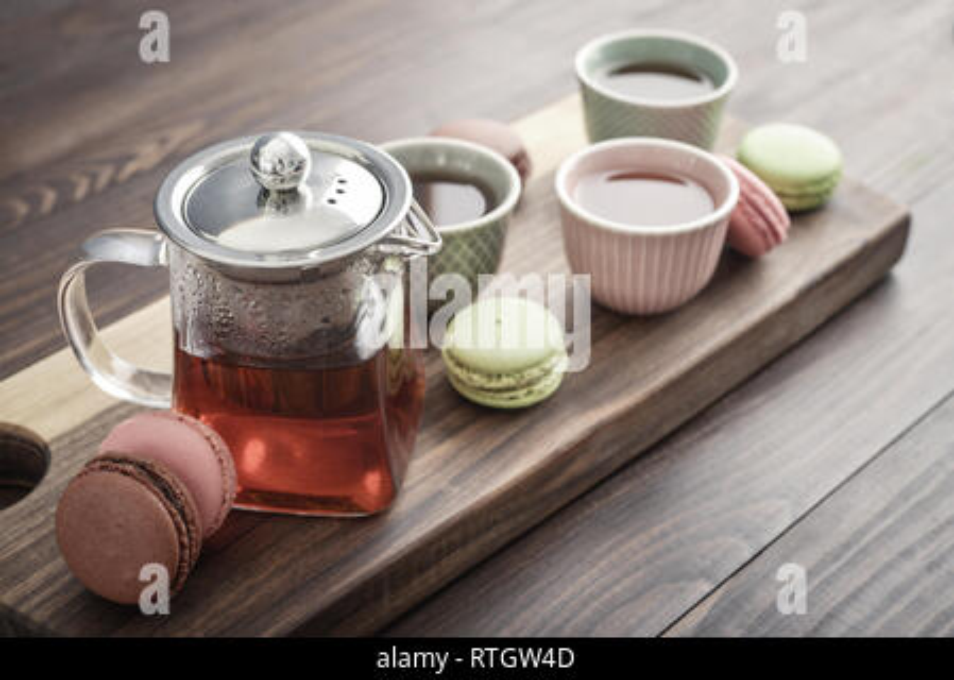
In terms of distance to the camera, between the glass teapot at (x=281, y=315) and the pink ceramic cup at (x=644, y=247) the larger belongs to the pink ceramic cup.
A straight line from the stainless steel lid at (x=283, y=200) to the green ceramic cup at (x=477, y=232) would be 4.8 inches long.
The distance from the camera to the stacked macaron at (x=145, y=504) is 23.7 inches.
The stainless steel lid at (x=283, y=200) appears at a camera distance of 23.4 inches.
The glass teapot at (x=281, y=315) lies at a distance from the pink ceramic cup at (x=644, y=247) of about 6.4 inches.
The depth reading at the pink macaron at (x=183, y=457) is 24.2 inches.
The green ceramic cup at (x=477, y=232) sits 27.5 inches from the camera.
